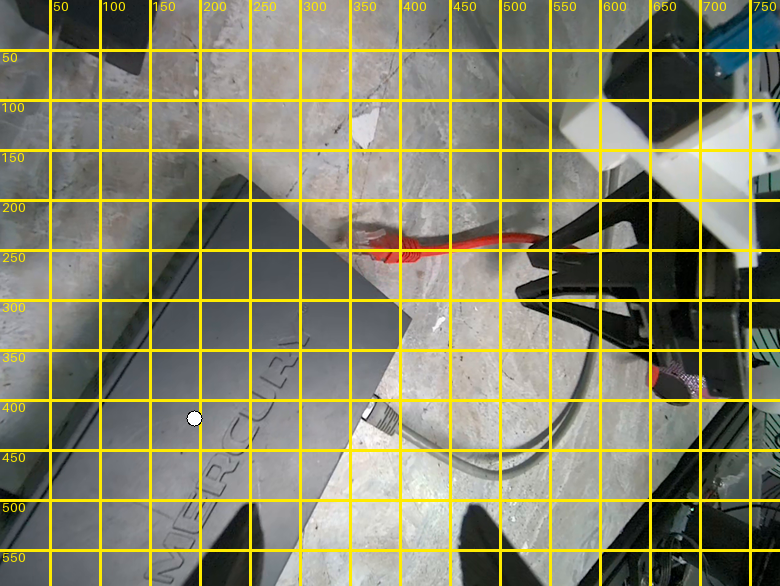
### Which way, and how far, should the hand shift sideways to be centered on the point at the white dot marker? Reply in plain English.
Should be 5.9 centimeters to the left.

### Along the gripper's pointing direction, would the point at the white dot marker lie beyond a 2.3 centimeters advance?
Yes

